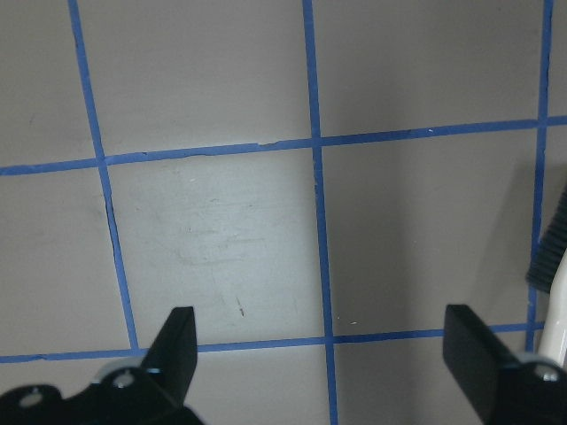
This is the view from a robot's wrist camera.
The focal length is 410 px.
How much more must the gripper move forward for its fingers to be level with the brush handle?
Approx. 248 mm.

Estimate the sideways and vertical offset of the brush handle from the gripper's line of sight.
Go 255 mm to the right and 146 mm down.

